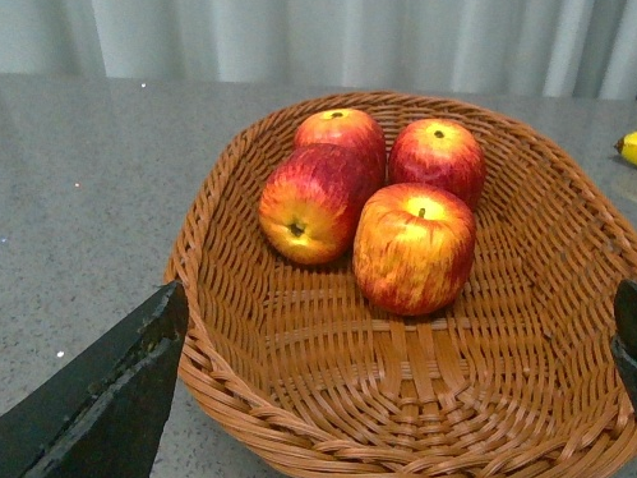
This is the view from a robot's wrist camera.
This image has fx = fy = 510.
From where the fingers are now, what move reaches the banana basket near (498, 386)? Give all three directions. Right: 65 millimeters, down: 140 millimeters and forward: 87 millimeters.
